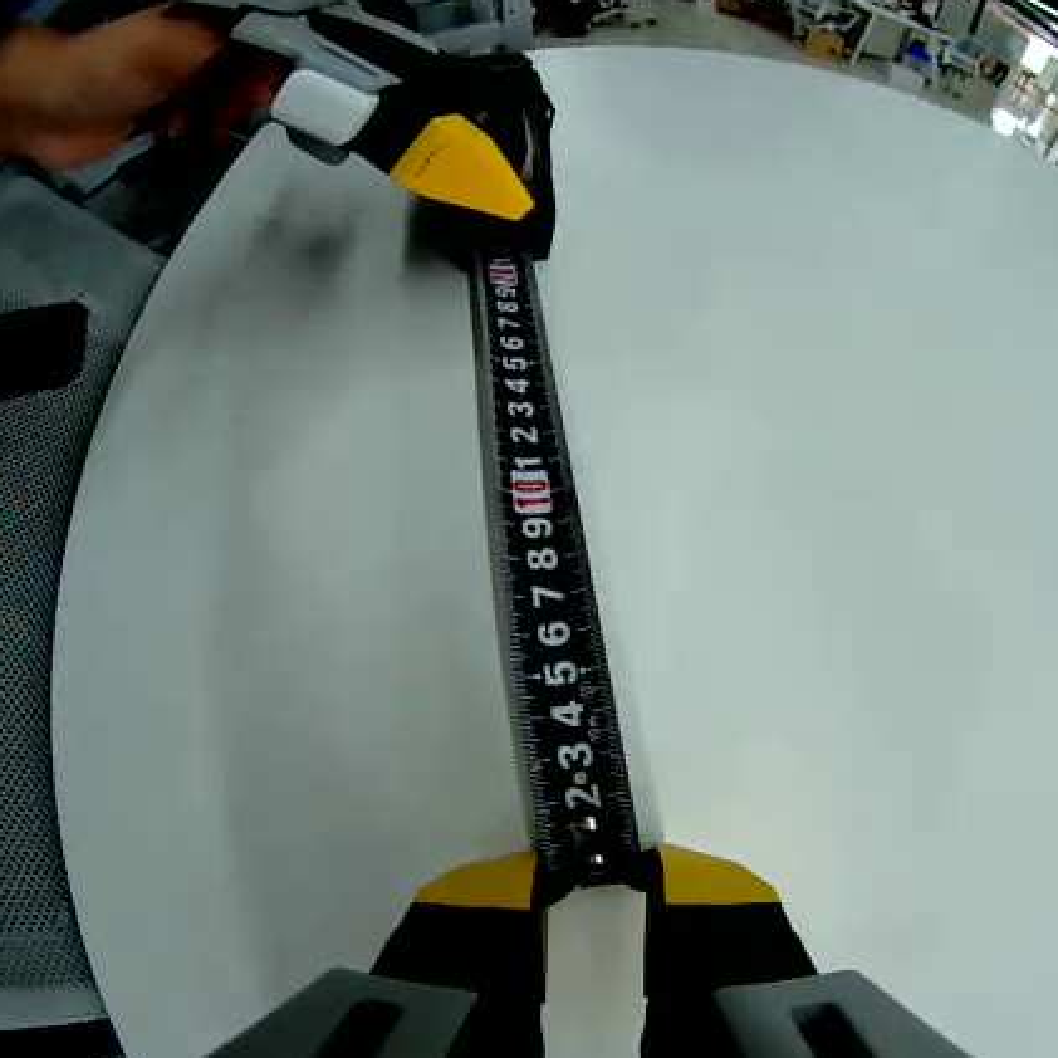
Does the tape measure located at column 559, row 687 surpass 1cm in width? Yes.
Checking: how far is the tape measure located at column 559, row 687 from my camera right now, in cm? 11.6cm.
